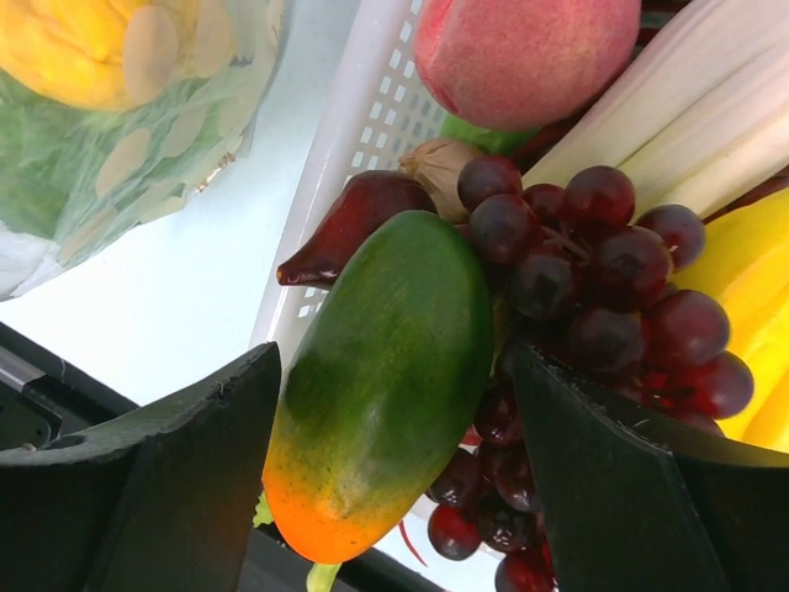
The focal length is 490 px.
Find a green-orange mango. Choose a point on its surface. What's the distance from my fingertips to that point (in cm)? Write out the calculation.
Where the fingertips would meet: at (393, 350), depth ≈ 14.9 cm
Green-orange mango: at (388, 370), depth ≈ 13.3 cm
Ahead = object depth − fingertip depth = 13.3 − 14.9 = -1.6 cm
Right of the fingertips ≈ -0.1 cm
Down from the fingertips ≈ 0.4 cm
Total distance = √(ahead² + right² + down²) = √((-1.6)² + (-0.1)² + 0.4²) = 1.7 cm
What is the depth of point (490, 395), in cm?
15.8
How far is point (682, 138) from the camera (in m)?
0.153
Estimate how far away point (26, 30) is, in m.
0.141
